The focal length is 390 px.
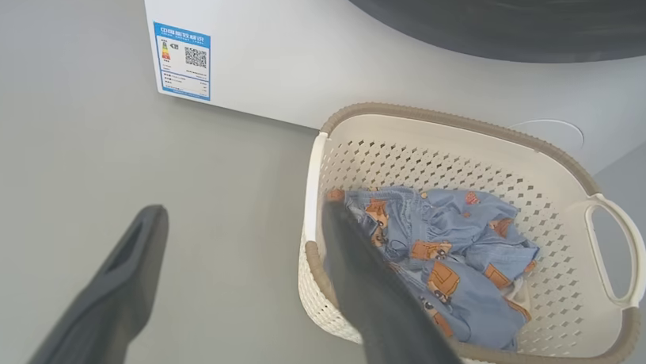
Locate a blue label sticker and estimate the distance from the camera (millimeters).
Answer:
[182, 61], 421 millimeters

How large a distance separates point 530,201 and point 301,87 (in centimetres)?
27.3

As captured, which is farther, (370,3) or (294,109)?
(294,109)

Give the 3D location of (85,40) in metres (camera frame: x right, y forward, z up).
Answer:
(-0.350, 0.512, 0.209)

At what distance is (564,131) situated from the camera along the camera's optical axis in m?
0.47

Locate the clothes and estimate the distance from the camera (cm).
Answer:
(446, 256), 43.1 cm

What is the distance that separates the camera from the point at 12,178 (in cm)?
39.7

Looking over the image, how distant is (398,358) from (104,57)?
579 mm

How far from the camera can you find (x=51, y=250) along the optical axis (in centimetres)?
37.6

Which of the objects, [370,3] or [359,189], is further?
[359,189]

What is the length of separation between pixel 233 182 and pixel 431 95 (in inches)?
9.62

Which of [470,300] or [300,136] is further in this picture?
[300,136]

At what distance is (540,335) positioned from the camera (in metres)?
0.41

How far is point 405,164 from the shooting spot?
465 mm

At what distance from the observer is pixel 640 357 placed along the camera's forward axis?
0.49 meters

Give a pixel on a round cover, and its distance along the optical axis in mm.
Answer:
(549, 128), 470 mm

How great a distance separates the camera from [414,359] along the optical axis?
0.07m

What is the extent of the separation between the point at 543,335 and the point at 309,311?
0.709ft

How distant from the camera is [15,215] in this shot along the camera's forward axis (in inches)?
14.99

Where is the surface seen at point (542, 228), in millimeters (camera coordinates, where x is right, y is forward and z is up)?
(224, 452, -47)

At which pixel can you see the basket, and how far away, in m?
(460, 124), 0.421 m
